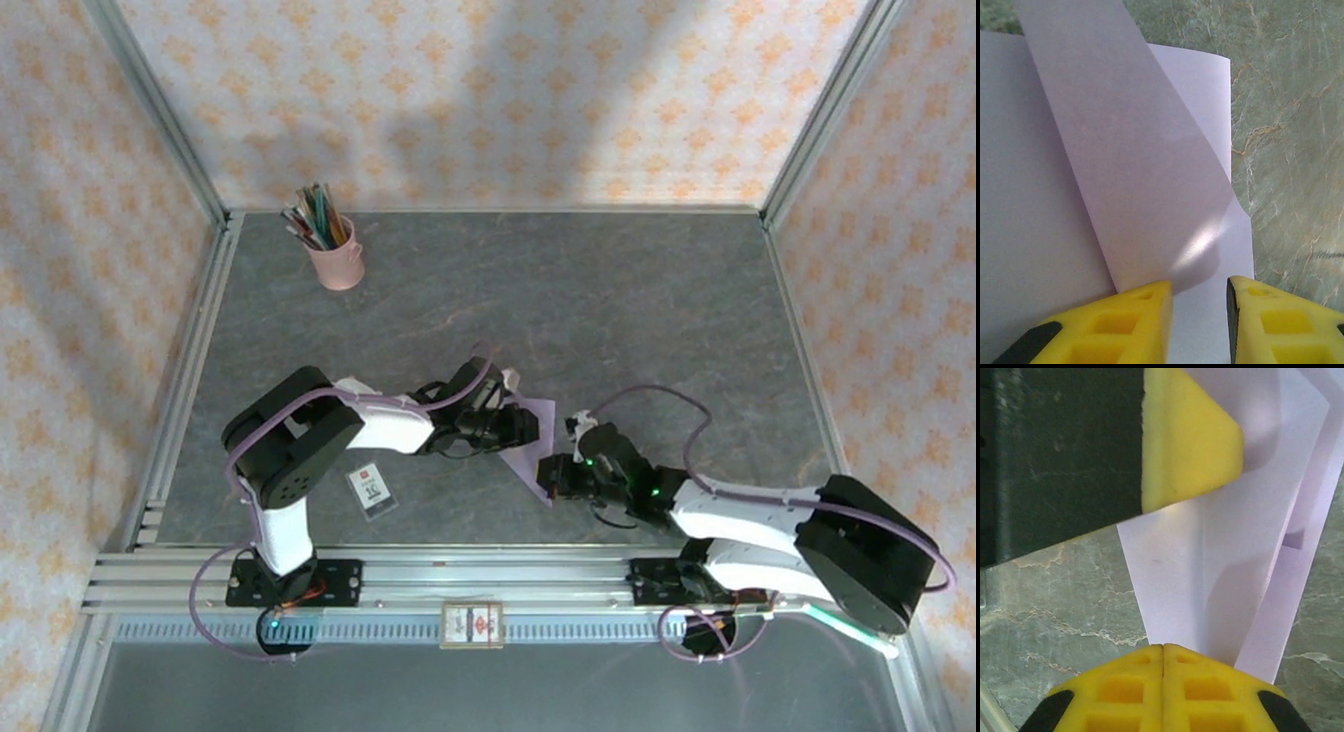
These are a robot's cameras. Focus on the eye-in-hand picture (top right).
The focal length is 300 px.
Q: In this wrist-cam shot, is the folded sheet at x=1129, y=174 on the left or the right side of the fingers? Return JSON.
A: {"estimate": "left"}
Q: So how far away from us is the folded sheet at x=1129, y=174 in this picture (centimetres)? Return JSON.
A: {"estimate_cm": 7.7}
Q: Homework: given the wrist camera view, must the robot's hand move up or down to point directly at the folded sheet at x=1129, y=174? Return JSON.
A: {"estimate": "up"}
